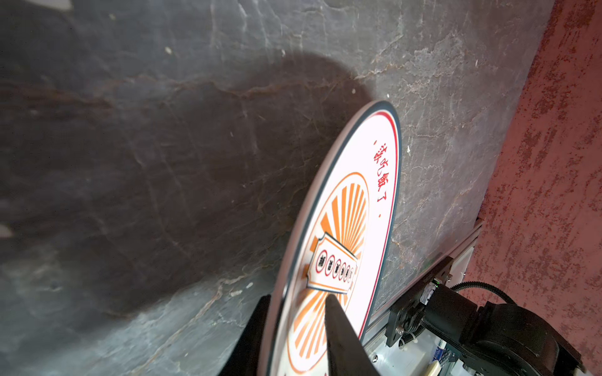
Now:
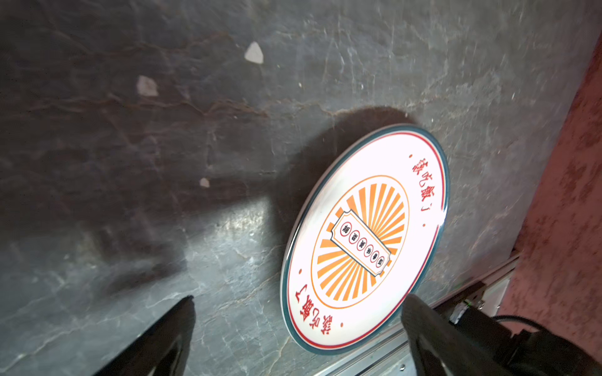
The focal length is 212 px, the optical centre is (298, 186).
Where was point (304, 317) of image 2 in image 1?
hidden
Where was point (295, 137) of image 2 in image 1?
[179, 135]
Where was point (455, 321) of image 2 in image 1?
[425, 302]
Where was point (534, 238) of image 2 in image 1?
[495, 206]
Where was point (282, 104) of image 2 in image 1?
[137, 84]
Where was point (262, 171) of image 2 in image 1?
[125, 193]
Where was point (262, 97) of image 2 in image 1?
[89, 74]
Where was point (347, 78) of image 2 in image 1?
[257, 39]
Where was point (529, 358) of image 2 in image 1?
[494, 335]
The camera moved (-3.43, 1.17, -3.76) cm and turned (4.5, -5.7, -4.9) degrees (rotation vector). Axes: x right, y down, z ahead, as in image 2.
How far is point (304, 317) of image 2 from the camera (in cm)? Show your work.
In image 1: hidden, so can't triangulate
Depth by eye ≈ 15.2 cm
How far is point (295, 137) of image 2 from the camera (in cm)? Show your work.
In image 1: (179, 135)
Lens distortion: small
With the camera's turn undone = (179, 135) rotated by (-4.5, 5.7, 4.9) degrees = (211, 146)
Disparity in x = 211 - 295 = -84 px
Pixels from centre = 211 - 298 = -87 px
Depth = (focal length · move right - pixels from centre · move ahead) / disparity = (212 · (-3.43) - (-87) · (-3.76)) / (-84) = (-727.16 - 327.12) / (-84) = -1054.28 / (-84) = 12.6 cm
